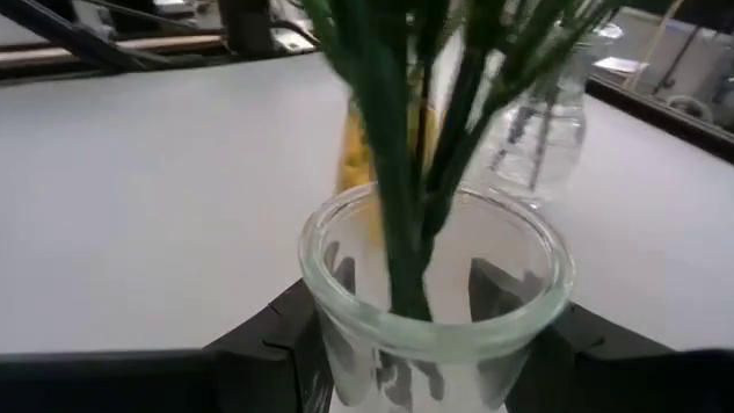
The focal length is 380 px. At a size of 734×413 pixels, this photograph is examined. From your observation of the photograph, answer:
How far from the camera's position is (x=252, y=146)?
1.082 feet

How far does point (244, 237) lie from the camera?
253 millimetres

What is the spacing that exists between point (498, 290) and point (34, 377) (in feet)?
0.26

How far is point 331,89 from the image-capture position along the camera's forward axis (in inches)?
16.45

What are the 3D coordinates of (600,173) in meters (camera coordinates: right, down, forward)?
(0.215, -0.030, 0.341)

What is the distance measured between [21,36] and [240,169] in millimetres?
316

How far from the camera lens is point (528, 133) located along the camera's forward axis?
248 millimetres

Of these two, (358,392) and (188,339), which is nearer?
(358,392)

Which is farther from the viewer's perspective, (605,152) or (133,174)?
(605,152)

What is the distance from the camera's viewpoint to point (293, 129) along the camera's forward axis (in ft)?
1.17

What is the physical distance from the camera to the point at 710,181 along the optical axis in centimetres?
34.6

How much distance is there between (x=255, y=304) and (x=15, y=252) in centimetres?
15.4

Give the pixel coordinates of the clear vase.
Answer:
[433,303]

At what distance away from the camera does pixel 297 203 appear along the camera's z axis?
280 millimetres

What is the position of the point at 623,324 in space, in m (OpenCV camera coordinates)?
(0.154, 0.071, 0.221)

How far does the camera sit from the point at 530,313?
68 mm

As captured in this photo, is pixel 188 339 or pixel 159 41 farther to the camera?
pixel 159 41
